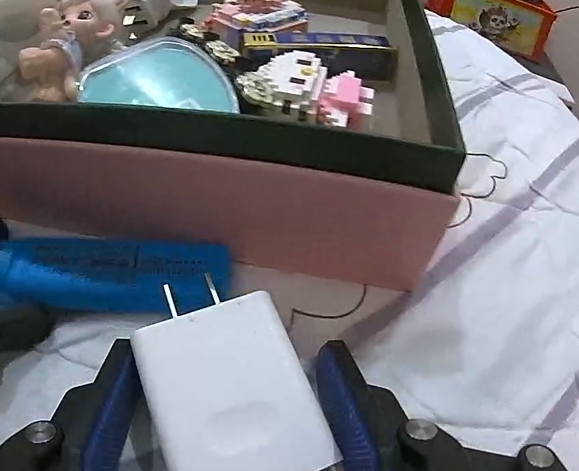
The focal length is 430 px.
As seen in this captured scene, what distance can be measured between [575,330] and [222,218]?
13.6cm

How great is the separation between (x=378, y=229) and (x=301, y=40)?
0.407 feet

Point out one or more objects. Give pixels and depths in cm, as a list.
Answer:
- white charger (235,393): 9.3 cm
- bed (546,324): 13.3 cm
- little block animal (318,81): 16.8 cm

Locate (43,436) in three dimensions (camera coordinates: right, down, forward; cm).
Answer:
(-4.7, 4.0, 6.6)

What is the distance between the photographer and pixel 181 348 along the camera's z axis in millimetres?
98

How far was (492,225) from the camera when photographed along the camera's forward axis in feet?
0.524

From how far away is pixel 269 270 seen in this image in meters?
0.142

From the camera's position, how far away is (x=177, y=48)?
0.154 metres

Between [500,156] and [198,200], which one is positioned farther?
[500,156]

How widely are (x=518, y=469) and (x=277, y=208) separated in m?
0.090

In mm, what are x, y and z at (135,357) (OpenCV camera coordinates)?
(-38, 31, 99)

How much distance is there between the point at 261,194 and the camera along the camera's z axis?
115 mm

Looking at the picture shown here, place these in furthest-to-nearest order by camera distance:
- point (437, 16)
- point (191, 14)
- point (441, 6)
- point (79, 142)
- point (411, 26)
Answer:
1. point (441, 6)
2. point (437, 16)
3. point (191, 14)
4. point (411, 26)
5. point (79, 142)

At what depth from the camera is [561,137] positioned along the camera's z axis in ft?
0.671

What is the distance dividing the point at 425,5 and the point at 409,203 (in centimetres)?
123.9

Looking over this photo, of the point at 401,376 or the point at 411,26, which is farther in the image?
the point at 411,26

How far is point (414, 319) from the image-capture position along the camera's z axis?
13.4 centimetres

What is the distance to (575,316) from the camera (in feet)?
0.445
